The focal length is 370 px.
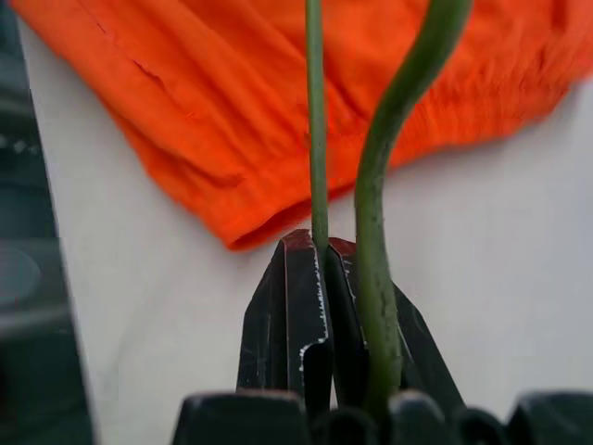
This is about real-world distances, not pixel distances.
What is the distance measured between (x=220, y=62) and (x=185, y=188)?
67 mm

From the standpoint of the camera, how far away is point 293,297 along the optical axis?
6.4cm

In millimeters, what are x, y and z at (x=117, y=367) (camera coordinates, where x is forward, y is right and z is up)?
(185, -89, -75)

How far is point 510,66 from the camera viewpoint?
0.207m

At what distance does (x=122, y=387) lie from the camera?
18.3 cm

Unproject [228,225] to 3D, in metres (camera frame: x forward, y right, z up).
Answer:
(0.172, -0.030, -0.002)

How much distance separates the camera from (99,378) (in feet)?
0.600

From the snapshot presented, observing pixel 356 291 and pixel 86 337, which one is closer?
pixel 356 291

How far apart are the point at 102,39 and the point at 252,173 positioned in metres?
0.104

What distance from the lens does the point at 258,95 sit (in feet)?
0.616

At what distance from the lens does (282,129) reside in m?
0.188

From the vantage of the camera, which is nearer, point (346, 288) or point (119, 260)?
point (346, 288)

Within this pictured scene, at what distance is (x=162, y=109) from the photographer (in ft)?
0.596

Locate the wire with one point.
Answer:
(316, 140)

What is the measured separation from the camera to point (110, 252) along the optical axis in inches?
7.73

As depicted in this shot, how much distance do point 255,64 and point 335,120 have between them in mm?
53

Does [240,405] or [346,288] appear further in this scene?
[346,288]

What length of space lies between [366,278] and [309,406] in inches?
0.88
